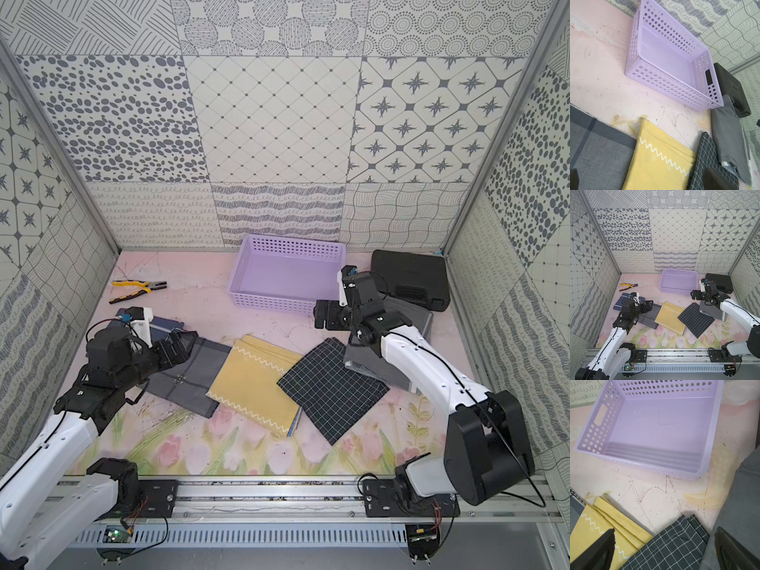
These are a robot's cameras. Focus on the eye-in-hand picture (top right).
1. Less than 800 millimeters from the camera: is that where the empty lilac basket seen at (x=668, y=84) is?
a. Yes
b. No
a
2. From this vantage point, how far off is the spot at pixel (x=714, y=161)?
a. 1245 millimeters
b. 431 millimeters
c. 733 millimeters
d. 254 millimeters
b
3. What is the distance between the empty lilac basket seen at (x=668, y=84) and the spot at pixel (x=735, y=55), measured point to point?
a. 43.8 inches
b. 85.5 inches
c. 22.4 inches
c
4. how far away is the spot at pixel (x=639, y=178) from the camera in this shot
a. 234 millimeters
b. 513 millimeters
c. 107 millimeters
a
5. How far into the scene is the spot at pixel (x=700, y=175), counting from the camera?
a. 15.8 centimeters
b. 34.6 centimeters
b
